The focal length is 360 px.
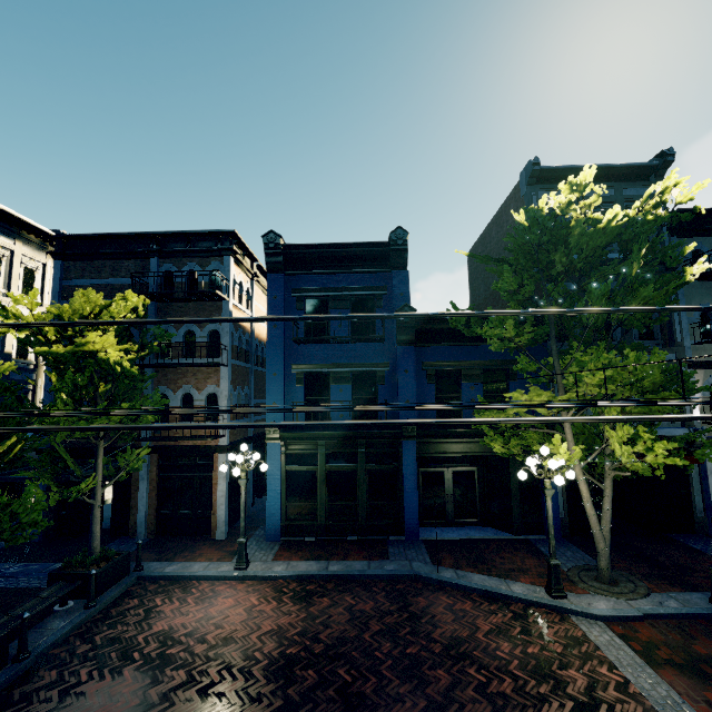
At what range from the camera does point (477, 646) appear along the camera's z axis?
7.46 metres

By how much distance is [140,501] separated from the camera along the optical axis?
43.9 ft

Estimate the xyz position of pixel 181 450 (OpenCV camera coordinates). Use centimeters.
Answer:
(-668, 361, 1366)

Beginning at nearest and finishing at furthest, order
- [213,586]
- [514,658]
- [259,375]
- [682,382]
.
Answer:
[682,382], [514,658], [213,586], [259,375]

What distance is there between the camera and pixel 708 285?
46.0ft

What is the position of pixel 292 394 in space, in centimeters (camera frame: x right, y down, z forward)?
(-247, 148, 1373)

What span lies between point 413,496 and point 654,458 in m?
7.18

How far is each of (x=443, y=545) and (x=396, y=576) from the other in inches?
105

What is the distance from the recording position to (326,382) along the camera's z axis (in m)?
13.9

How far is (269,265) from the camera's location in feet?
45.3

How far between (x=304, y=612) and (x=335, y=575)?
1.70m

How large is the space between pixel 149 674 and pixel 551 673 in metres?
7.66

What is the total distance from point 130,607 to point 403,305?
11863 mm

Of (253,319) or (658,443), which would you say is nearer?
(253,319)

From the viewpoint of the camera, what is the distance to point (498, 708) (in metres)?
5.99

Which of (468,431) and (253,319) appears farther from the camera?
(468,431)

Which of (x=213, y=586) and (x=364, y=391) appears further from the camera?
(x=364, y=391)

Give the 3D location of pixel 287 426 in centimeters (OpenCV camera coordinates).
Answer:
(-34, 36, 179)

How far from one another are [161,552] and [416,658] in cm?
932

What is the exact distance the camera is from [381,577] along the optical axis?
33.8ft

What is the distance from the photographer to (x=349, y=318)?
185 centimetres

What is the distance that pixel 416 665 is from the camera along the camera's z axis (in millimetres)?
6965

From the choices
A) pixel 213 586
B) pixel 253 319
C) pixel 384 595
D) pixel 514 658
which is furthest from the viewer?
pixel 213 586
